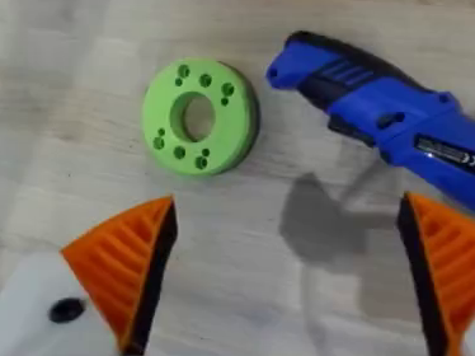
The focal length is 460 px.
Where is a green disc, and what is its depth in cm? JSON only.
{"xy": [193, 78], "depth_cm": 34.3}
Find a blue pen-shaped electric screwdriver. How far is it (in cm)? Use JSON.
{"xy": [403, 117], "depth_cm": 28.1}
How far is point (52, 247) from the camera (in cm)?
41.7
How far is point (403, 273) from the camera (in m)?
0.328
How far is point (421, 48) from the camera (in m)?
0.316
